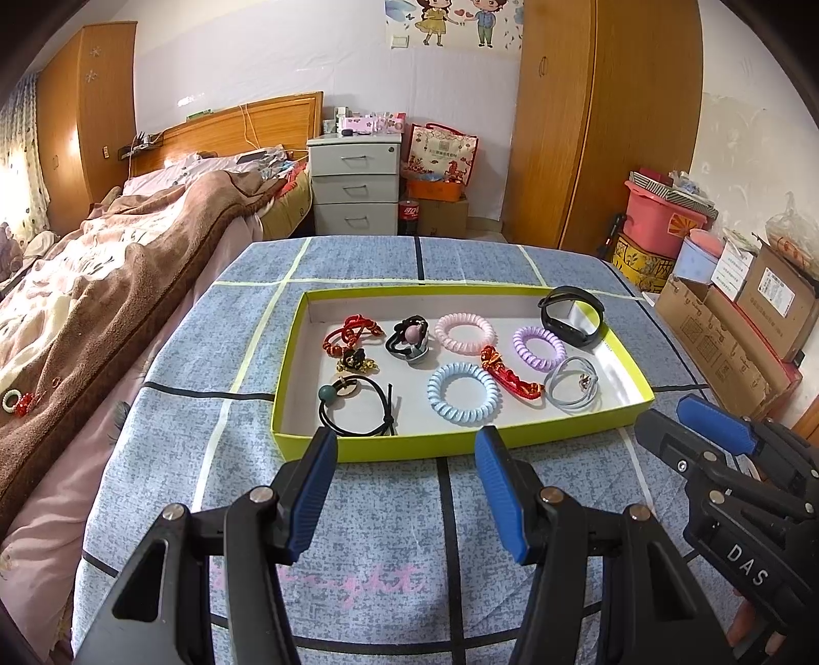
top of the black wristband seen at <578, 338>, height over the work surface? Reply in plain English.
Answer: It reaches 5.2 centimeters.
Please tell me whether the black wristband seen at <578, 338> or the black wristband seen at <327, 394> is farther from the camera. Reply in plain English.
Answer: The black wristband seen at <578, 338> is further away.
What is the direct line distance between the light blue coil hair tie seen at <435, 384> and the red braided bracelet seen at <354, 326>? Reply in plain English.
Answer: approx 8.7 centimeters
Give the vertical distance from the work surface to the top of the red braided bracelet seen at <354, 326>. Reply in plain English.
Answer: Its top is 2.0 centimeters up.
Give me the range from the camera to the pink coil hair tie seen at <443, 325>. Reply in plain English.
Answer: It's roughly 28.0 centimeters from the lens.
